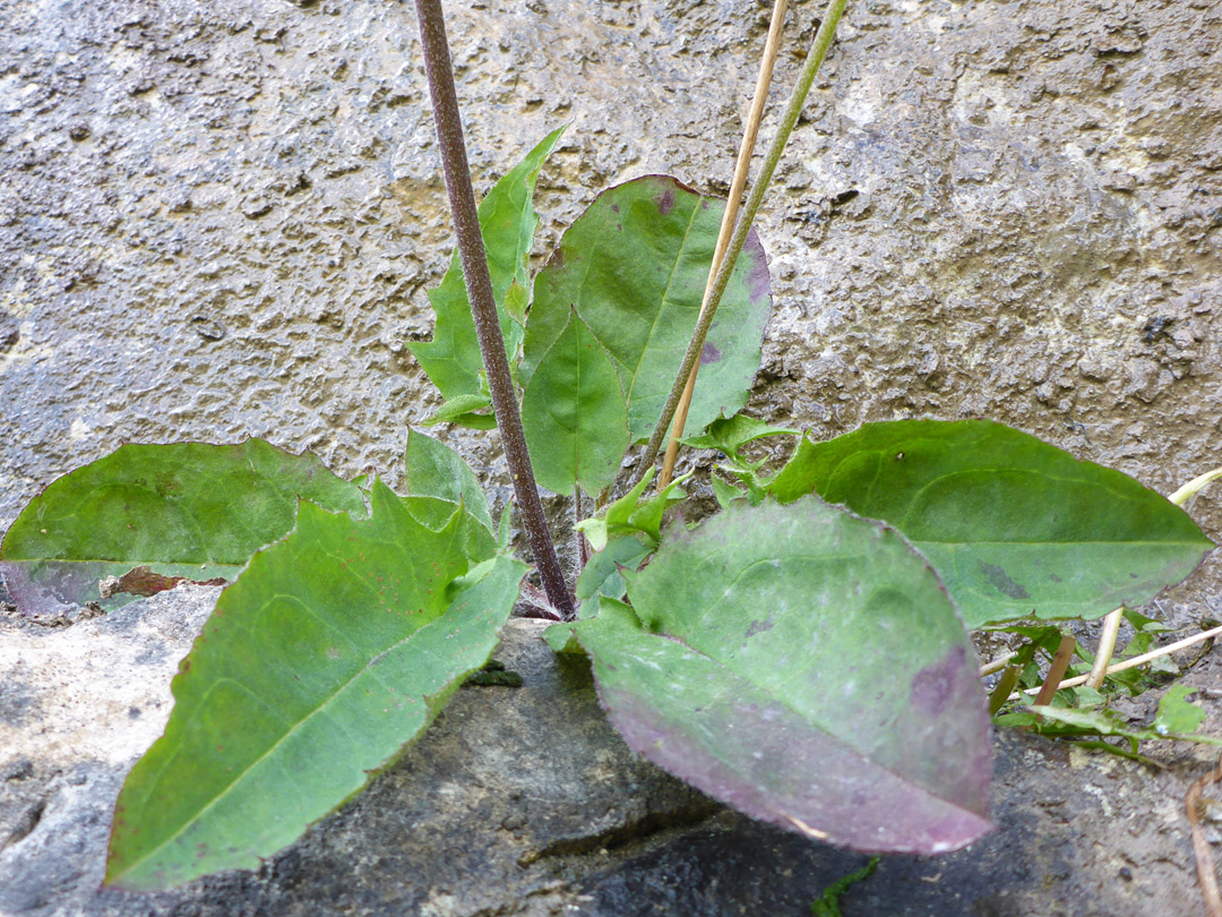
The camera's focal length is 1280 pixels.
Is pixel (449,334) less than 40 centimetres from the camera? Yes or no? Yes.
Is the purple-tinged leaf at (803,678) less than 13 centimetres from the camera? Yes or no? No.
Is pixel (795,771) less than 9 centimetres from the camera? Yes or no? No.
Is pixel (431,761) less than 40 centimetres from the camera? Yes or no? Yes.
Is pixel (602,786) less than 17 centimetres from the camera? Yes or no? No.
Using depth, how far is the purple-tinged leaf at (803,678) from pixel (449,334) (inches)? 5.0
